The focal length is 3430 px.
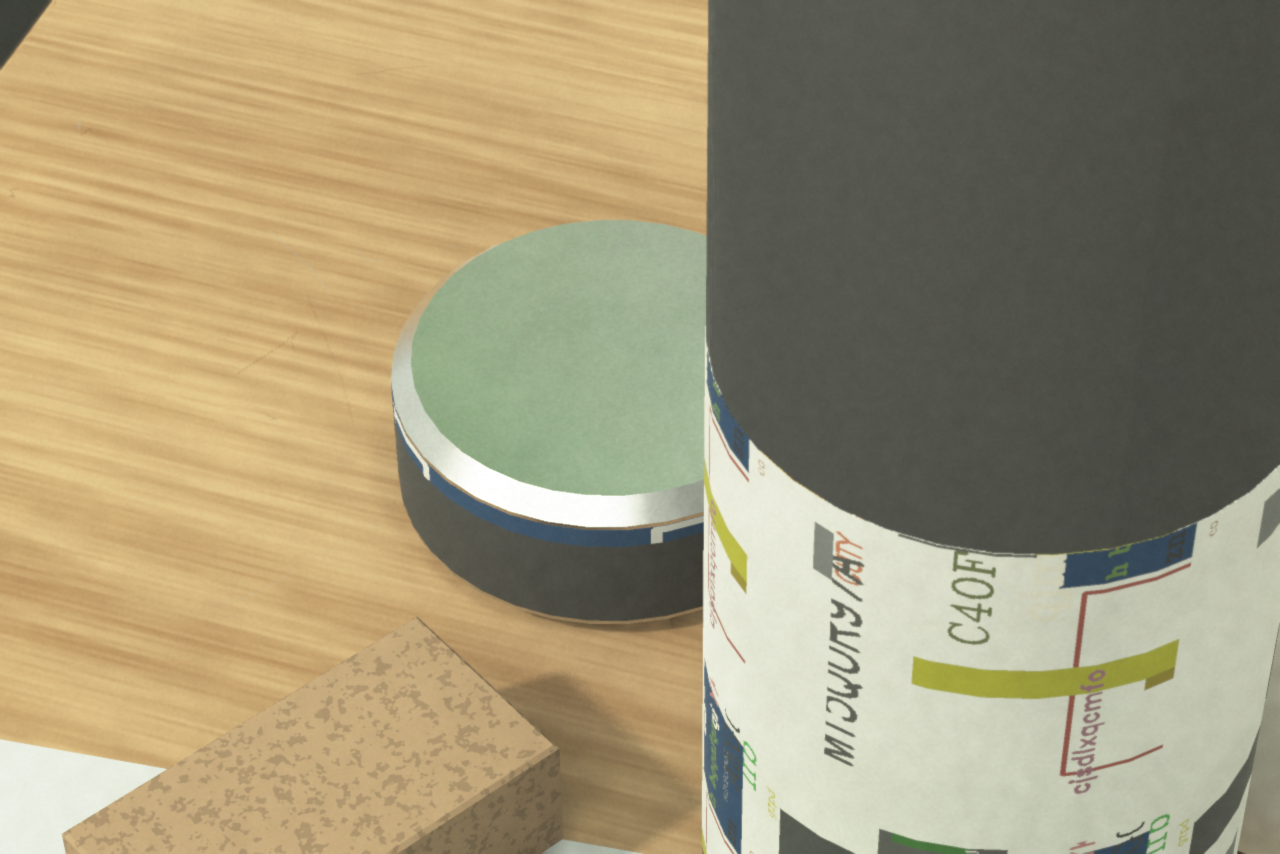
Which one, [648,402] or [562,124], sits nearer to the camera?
[648,402]

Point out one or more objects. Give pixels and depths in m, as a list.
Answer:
- can [562, 421]: 0.648 m

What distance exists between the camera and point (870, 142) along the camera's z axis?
0.42 meters

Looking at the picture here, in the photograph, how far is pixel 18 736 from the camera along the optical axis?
2.101ft

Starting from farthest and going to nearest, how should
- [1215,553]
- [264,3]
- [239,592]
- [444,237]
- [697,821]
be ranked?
1. [264,3]
2. [444,237]
3. [239,592]
4. [697,821]
5. [1215,553]

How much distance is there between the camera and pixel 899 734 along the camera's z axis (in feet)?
1.61

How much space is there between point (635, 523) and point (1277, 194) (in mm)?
228

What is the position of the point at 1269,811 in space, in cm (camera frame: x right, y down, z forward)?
(11.1, 6.8, 60.7)

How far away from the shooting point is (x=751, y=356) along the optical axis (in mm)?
464

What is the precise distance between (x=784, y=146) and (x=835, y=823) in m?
0.12

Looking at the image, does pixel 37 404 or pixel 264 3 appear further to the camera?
pixel 264 3

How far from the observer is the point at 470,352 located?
66.2 cm

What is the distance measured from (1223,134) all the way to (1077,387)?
0.137 ft

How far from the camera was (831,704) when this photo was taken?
49.4 centimetres

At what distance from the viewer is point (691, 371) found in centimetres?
65.8

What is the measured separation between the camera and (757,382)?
1.526 ft

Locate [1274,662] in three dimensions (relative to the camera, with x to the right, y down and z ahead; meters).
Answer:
(0.107, 0.040, 0.581)

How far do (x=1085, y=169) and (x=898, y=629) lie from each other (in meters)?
0.09
